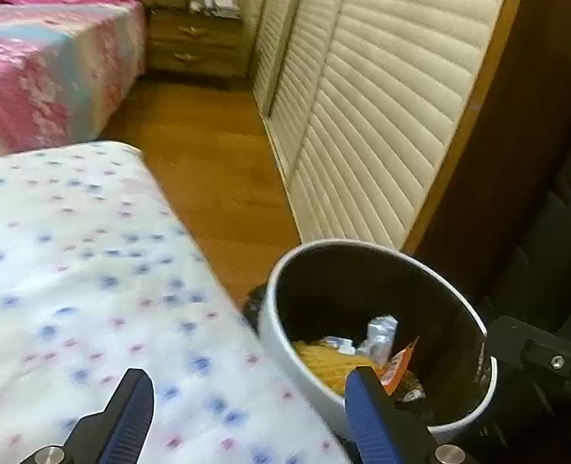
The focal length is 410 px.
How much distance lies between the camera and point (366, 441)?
0.093 meters

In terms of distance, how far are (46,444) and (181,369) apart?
0.090 m

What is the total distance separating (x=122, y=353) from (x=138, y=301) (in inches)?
1.86

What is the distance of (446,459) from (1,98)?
2.328 feet

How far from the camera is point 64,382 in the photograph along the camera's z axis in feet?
0.635

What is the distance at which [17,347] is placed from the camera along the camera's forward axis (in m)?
0.203

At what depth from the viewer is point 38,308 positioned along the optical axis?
0.765ft

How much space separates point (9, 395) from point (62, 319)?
0.217 feet

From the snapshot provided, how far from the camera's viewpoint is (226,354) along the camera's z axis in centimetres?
24.2

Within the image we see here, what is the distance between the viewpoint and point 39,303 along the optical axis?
237mm

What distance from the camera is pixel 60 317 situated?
232mm

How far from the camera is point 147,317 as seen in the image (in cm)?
25.3

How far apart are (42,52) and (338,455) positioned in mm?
823

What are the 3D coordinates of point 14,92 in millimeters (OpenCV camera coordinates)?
(-446, -246, 560)

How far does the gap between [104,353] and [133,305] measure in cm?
4.6

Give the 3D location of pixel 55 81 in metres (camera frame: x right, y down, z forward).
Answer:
(-0.457, -0.317, 0.712)

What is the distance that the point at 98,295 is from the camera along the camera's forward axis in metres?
0.258

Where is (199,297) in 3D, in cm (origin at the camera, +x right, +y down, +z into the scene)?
(-5.9, 4.5, 28.0)
